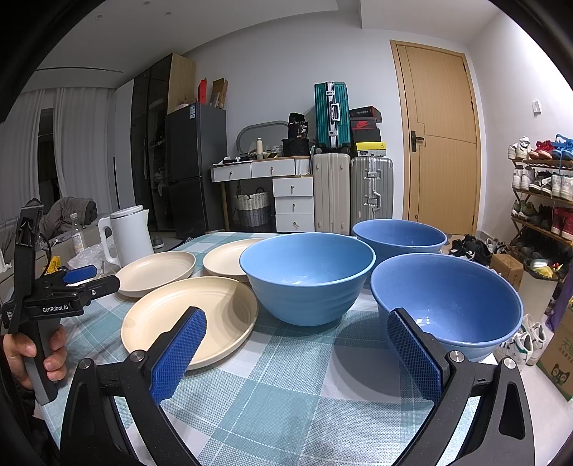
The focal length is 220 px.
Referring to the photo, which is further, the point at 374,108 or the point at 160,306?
the point at 374,108

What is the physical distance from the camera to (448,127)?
1820 millimetres

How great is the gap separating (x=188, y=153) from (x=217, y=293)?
2.313m

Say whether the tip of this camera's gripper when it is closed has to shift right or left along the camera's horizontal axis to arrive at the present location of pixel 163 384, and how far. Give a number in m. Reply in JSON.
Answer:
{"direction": "left", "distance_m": 0.049}

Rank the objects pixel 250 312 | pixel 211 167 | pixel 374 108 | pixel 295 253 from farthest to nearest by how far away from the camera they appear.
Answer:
1. pixel 211 167
2. pixel 374 108
3. pixel 295 253
4. pixel 250 312

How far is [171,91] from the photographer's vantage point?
1938mm

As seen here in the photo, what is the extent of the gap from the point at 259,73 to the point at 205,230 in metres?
2.053

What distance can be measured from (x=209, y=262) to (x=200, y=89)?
2.834 m

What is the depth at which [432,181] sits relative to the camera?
83.85 inches

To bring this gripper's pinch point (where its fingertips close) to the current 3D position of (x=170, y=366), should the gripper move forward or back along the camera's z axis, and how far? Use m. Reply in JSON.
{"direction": "back", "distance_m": 0.065}

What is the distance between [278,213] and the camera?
215.1 cm

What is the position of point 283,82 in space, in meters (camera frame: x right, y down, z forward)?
(-0.146, -1.930, 2.027)

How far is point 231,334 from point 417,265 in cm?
27.0

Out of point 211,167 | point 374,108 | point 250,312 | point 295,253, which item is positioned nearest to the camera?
point 250,312

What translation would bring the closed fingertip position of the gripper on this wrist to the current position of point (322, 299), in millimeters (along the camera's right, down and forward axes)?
(27, 18, 97)

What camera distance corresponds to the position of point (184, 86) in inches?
82.60

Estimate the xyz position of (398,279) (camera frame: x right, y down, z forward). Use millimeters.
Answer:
(132, 41, 261)

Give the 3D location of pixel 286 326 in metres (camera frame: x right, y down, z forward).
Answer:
(-0.014, 0.110, 0.294)

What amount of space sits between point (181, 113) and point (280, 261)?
2.534m

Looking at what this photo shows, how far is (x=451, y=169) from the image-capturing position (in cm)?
200.3

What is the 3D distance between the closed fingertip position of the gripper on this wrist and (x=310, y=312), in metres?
0.118

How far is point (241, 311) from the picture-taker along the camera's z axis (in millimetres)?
314

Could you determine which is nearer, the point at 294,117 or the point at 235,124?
the point at 294,117

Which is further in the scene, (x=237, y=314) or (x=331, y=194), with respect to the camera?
(x=331, y=194)

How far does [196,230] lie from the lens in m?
2.409

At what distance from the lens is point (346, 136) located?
1.784 meters

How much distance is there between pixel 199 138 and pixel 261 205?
1048 mm
